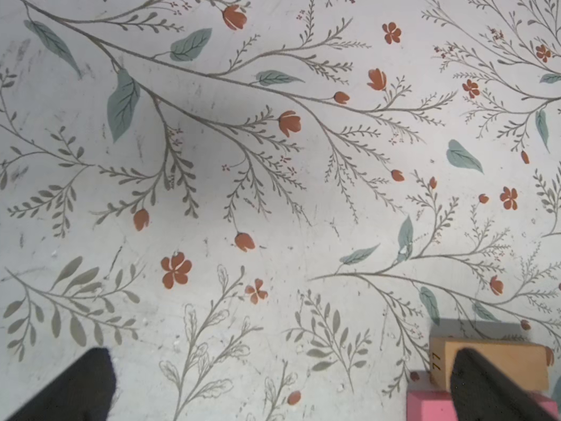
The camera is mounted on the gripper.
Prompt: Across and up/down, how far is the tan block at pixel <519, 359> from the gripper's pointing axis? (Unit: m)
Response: 0.145 m to the right / 0.110 m down

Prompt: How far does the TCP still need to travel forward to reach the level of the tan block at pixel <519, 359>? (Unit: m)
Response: 0.081 m

